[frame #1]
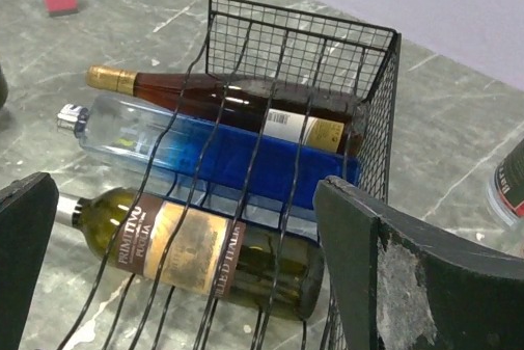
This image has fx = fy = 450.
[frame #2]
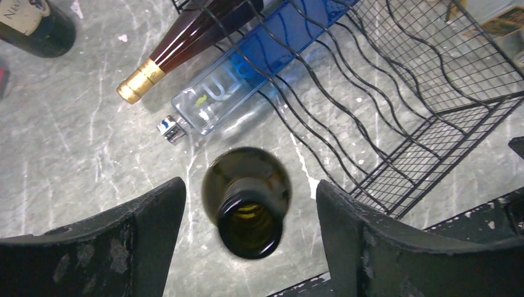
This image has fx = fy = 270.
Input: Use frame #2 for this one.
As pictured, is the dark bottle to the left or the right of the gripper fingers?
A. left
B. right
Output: A
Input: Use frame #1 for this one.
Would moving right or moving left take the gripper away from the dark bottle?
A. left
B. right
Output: B
